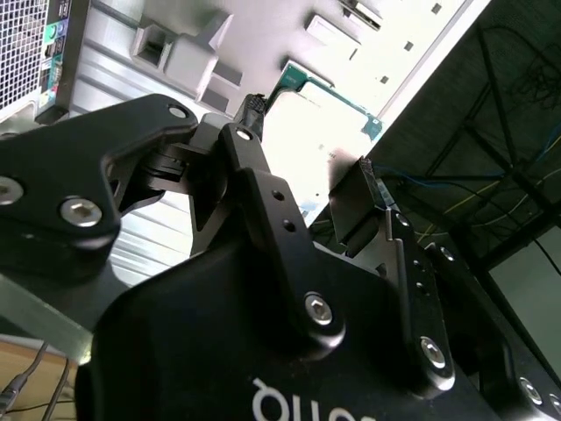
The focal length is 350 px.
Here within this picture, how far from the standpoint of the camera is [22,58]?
28.2cm

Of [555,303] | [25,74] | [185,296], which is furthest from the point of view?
[555,303]

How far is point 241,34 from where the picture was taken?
13.42 inches

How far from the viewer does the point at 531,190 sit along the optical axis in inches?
39.85

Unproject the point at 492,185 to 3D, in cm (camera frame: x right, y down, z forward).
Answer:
(87.4, -9.7, 141.0)

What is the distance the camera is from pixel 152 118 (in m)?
0.098

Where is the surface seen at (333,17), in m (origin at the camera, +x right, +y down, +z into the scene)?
(0.053, -0.184, 0.331)

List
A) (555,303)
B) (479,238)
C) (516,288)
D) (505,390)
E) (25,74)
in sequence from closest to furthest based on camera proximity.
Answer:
(505,390) < (25,74) < (555,303) < (516,288) < (479,238)

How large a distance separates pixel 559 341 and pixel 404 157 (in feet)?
2.503

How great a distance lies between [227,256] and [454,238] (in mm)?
1589

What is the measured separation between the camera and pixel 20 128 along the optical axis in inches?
12.79

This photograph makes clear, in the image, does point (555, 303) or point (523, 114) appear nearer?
point (555, 303)

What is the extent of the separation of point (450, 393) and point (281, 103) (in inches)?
4.17

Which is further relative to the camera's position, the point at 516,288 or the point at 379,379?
the point at 516,288

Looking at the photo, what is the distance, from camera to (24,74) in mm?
296

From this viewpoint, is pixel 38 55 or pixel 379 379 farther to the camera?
pixel 38 55

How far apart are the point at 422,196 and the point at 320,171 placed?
4.635 ft

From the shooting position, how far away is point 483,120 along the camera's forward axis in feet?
4.075

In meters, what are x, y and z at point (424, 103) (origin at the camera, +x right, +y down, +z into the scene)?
(0.509, -0.370, 1.204)

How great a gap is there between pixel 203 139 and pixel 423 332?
0.084m

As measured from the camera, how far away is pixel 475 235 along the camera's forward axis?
5.160ft

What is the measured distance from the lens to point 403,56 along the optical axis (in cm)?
36.2
